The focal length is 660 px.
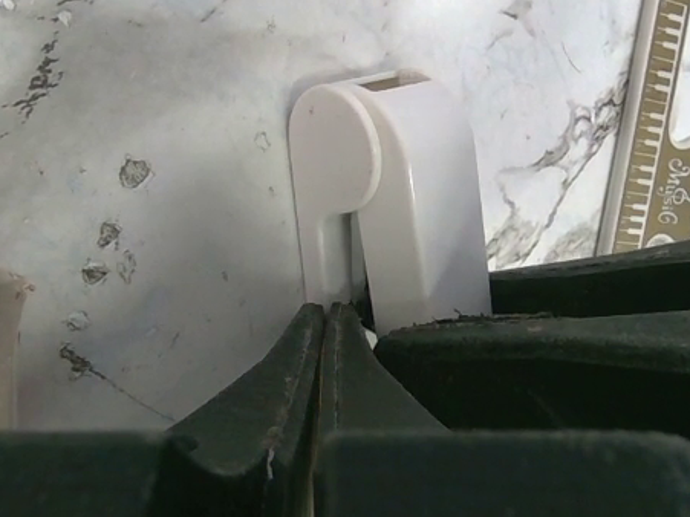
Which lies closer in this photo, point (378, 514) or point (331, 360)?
point (378, 514)

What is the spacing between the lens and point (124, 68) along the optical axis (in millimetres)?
114

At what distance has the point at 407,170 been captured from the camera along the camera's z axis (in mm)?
123

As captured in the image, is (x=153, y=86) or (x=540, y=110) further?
(x=540, y=110)

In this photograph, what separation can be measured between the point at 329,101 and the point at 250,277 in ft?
0.136

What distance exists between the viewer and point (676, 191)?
0.255 metres

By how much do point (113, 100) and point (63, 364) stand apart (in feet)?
0.156

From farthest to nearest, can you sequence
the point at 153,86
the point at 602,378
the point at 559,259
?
the point at 559,259
the point at 153,86
the point at 602,378

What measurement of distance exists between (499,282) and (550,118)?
0.090 metres

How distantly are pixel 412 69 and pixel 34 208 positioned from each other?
0.094m

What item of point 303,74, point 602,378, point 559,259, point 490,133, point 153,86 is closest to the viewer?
point 602,378

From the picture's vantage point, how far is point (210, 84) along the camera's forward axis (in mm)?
126

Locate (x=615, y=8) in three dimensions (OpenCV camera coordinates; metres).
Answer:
(0.094, -0.087, 0.225)

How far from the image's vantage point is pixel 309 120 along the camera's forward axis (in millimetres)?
134

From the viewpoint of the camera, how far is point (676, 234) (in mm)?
259

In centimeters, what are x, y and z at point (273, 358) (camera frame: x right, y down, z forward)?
(-1.2, 1.6, 10.9)

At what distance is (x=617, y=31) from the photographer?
228 mm

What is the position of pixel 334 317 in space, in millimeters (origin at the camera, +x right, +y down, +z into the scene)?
(-2, 12, 135)

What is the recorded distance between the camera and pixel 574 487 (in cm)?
3.3

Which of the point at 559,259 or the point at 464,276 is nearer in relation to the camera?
the point at 464,276

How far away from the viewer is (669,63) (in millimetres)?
240

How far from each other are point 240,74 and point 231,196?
0.080 feet

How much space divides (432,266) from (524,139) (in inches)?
3.60
